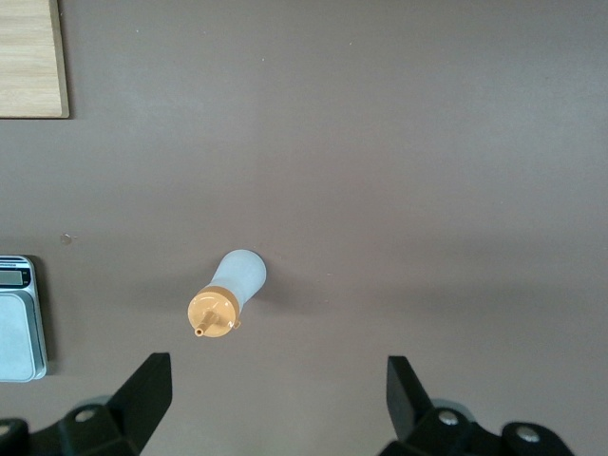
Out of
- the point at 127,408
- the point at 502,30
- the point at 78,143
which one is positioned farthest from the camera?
the point at 78,143

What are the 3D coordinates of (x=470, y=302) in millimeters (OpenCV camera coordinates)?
(244, 108, 542)

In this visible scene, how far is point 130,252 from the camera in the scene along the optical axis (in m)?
0.554

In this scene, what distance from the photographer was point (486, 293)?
53.8cm

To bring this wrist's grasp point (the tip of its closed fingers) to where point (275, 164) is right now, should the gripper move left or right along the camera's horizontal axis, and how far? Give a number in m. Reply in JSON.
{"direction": "left", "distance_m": 0.032}

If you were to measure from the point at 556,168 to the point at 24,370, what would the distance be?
834mm

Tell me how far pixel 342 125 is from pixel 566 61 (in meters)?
0.300

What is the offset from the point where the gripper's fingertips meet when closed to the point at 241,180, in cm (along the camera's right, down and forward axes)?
(-8.1, -12.9, 36.0)

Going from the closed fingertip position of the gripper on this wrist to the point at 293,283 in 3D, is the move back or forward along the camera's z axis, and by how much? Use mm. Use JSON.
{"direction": "forward", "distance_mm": 386}

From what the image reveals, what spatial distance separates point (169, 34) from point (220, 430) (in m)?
0.610

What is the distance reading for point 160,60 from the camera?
19.59 inches

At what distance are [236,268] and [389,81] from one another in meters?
0.321

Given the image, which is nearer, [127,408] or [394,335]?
[127,408]

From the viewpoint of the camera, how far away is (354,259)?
0.538m

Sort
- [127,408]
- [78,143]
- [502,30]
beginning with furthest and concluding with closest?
1. [78,143]
2. [502,30]
3. [127,408]

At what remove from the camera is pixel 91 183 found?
0.536 metres

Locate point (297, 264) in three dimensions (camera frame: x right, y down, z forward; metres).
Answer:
(-0.012, 0.052, 0.544)

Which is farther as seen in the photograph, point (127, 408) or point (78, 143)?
point (78, 143)

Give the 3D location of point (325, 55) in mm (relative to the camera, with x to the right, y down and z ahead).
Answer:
(25, -231, 486)

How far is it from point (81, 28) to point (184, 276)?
372 millimetres

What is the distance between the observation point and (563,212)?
1.673ft

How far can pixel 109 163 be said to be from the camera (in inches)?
20.84

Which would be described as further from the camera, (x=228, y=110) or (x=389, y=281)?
(x=389, y=281)

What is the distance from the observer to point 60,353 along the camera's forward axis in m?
0.594

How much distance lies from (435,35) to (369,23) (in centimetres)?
8.8

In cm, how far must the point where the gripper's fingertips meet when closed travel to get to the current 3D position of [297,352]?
42.9

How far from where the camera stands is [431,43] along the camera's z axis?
477mm
